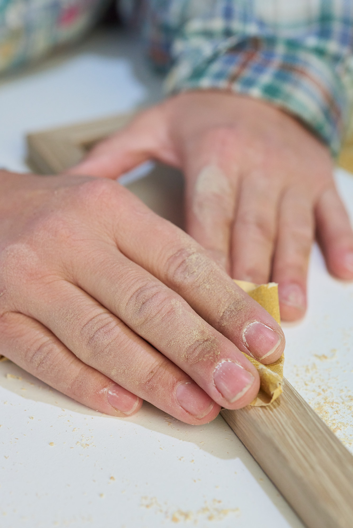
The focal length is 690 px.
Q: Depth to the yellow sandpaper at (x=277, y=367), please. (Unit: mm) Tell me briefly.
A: 278 millimeters from the camera.
